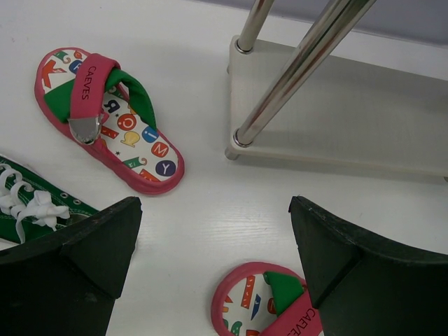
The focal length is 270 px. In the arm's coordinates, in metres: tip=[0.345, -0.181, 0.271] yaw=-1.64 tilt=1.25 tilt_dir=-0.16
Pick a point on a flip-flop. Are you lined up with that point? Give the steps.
Flip-flop: at (262, 308)
Going straight down, the gripper lands at: (174, 244)
Offset right in the picture ~ 0.118 m
Offset up in the picture ~ -0.083 m
Picture right, in the arm's axes = (cos(yaw), sin(yaw)) = (cos(-1.64), sin(-1.64)) = (-0.069, -0.998)
Picture up, in the arm's axes = (-sin(yaw), cos(yaw)) = (0.998, -0.069)
Move = offset right * picture right + offset up * picture up = 0.118 * (-0.069, -0.998) + (-0.083) * (0.998, -0.069) = (-0.091, -0.112) m
New position = tip + move = (0.345, -0.181) + (-0.091, -0.112) = (0.254, -0.293) m
Length of the move = sqrt((-0.091)**2 + (-0.112)**2) = 0.144 m
Lined up (within 0.02 m)? 0.144 >= 0.02, so no
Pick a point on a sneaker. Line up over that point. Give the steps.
Sneaker: at (28, 203)
Going straight down, the gripper lands at: (174, 244)
Offset right in the picture ~ -0.161 m
Offset up in the picture ~ 0.032 m
Picture right, in the arm's axes = (cos(yaw), sin(yaw)) = (cos(-1.64), sin(-1.64)) = (-0.069, -0.998)
Picture up, in the arm's axes = (-sin(yaw), cos(yaw)) = (0.998, -0.069)
Move = offset right * picture right + offset up * picture up = -0.161 * (-0.069, -0.998) + 0.032 * (0.998, -0.069) = (0.043, 0.158) m
New position = tip + move = (0.345, -0.181) + (0.043, 0.158) = (0.388, -0.023) m
Length of the move = sqrt(0.043**2 + 0.158**2) = 0.164 m
Lined up before the move (within 0.02 m)? 0.164 >= 0.02, so no
